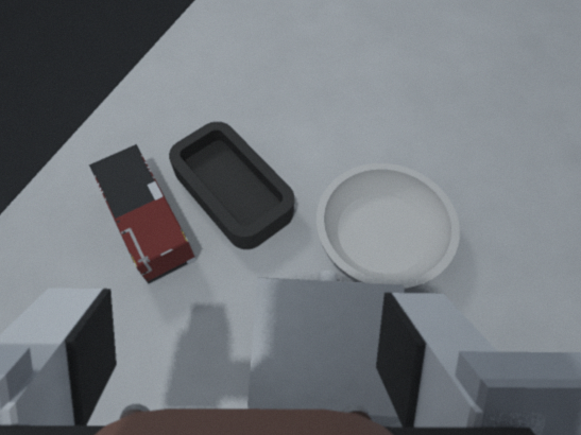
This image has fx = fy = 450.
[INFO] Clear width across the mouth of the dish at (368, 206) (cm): 7
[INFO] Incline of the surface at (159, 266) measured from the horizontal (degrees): 90
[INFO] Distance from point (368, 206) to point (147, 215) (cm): 12
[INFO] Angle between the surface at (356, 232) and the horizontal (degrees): 0
